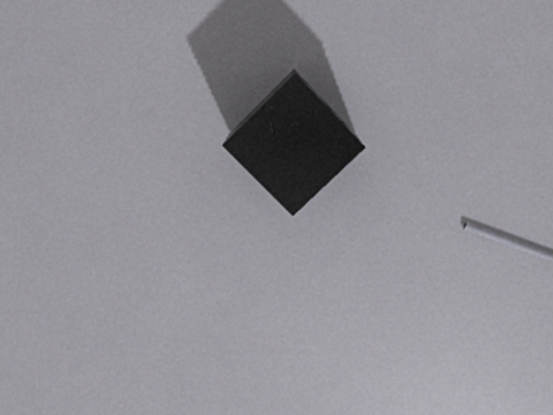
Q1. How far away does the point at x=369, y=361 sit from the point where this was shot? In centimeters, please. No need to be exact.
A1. 38 centimeters

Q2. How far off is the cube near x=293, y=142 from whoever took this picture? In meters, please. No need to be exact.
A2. 0.30 meters

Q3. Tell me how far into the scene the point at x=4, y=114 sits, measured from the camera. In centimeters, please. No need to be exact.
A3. 35 centimeters

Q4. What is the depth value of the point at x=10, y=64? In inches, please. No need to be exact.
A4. 13 inches

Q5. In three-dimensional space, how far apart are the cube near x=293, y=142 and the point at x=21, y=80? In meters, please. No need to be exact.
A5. 0.14 meters

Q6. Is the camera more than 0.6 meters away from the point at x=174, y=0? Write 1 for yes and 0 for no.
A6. 0

